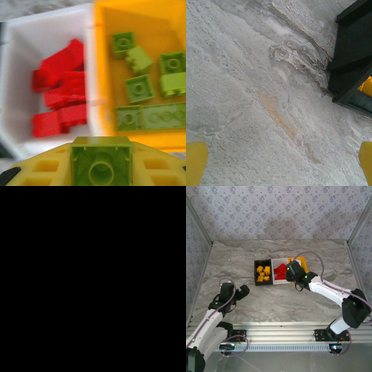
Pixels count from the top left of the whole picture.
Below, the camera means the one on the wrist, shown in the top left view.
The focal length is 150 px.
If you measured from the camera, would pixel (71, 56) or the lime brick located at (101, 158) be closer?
the lime brick located at (101, 158)

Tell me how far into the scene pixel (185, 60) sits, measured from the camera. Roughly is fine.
around 189 mm

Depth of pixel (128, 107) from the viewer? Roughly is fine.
around 192 mm

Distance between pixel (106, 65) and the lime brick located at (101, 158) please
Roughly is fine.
around 104 mm

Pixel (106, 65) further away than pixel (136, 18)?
no

